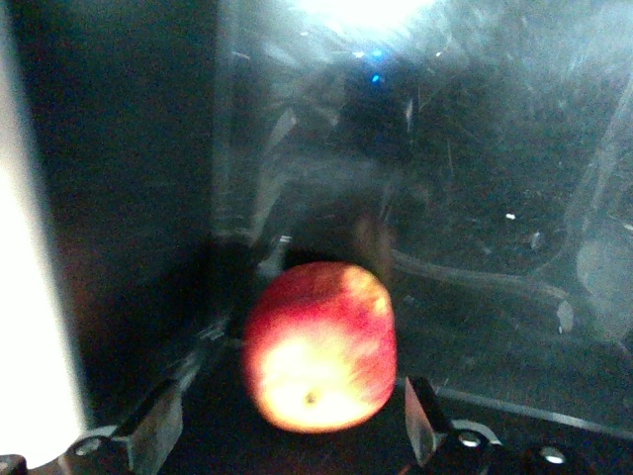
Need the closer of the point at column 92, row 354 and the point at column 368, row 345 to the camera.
Of the point at column 92, row 354 and the point at column 368, row 345, the shallower in depth is the point at column 92, row 354.
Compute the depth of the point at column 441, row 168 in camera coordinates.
The point at column 441, row 168 sits 16.9 centimetres from the camera.
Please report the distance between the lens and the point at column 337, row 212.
The distance between the camera and the point at column 337, row 212 comes out to 18.8 centimetres.
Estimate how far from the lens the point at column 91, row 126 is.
The picture puts the point at column 91, row 126 at a depth of 11.6 centimetres.
